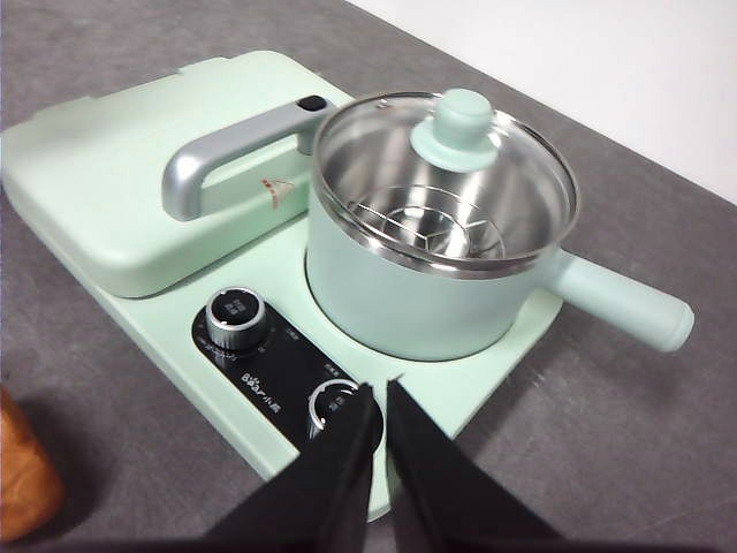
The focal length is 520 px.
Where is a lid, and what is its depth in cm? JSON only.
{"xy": [435, 181], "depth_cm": 37.0}
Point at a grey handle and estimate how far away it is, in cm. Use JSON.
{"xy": [200, 156], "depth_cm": 30.5}
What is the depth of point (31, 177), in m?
0.327
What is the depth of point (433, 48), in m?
0.739
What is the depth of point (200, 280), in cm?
33.2
